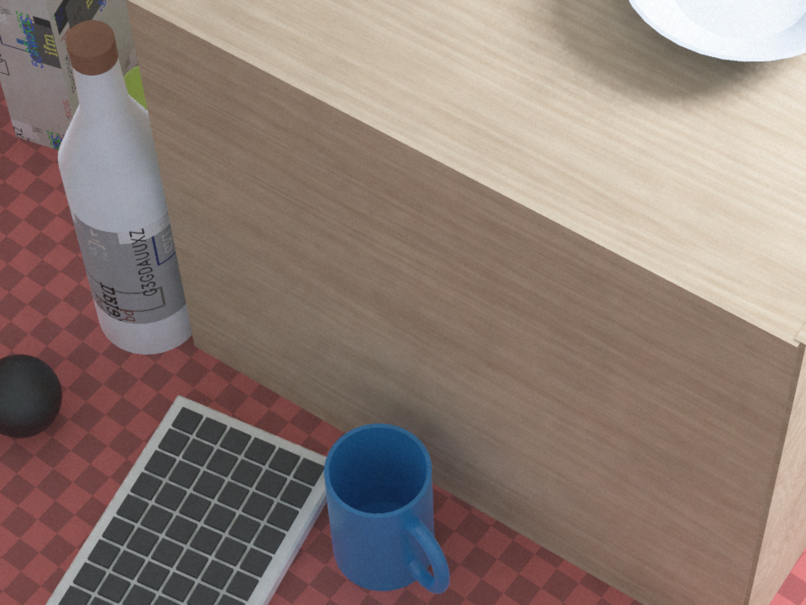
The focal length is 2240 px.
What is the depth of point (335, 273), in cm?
139.2
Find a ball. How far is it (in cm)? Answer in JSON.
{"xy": [28, 396], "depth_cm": 152.4}
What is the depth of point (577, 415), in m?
1.342
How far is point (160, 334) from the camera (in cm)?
158.3
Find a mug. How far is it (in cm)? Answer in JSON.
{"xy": [383, 486], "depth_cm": 150.7}
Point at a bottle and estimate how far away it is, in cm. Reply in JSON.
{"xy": [120, 202], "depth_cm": 145.0}
